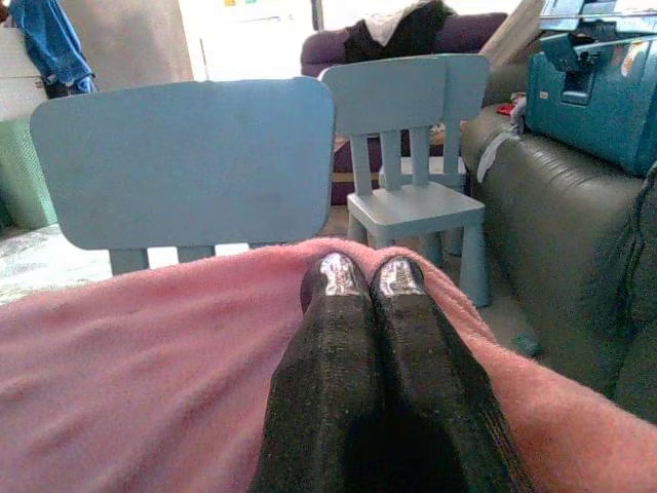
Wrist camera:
Is the gap between the camera and the pillow located at (155, 361) smaller than 16 cm? Yes or no?
Answer:
Yes
What's the extra depth of the spot at pixel (554, 194) beyond the spot at pixel (592, 427)? Tell me briefly.
Answer:
Looks like 67.5 cm.
Guess how far the spot at pixel (133, 287) is from the lens. Tell me briefly.
Answer:
Its depth is about 12.4 cm.
